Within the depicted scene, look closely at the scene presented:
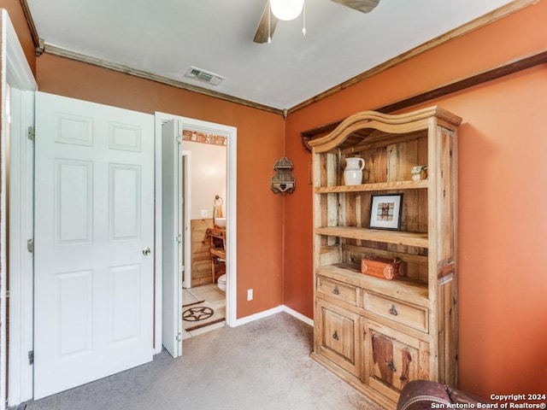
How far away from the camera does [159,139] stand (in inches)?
94.1

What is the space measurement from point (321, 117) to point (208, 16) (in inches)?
59.5

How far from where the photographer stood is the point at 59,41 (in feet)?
6.26

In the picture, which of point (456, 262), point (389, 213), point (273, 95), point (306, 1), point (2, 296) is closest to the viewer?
point (2, 296)

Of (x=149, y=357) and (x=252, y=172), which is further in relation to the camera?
(x=252, y=172)

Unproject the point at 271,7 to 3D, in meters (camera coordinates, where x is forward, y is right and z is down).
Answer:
(1.17, -0.01, -0.87)

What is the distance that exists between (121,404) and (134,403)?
81 millimetres

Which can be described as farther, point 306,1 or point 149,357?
point 149,357

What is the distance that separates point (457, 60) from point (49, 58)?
2.91 meters

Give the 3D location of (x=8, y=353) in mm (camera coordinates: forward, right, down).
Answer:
(1737, -1730, 970)

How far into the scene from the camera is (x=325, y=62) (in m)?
2.20

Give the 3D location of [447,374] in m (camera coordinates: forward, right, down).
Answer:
(1.69, 1.11, 1.08)

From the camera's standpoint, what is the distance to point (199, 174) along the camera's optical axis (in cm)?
448

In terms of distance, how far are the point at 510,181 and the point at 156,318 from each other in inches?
111

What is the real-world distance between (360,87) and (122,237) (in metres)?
2.43

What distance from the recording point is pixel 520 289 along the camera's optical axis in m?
1.56

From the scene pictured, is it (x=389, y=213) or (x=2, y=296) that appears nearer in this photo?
(x=2, y=296)

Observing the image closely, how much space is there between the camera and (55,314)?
1878 millimetres

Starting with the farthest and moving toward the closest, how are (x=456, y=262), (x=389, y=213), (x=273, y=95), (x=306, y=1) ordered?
1. (x=273, y=95)
2. (x=389, y=213)
3. (x=456, y=262)
4. (x=306, y=1)

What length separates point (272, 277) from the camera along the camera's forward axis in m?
3.25

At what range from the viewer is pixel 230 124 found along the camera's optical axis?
9.47 ft

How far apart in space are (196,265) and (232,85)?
9.54 ft

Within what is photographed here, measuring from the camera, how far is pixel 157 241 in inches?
93.3
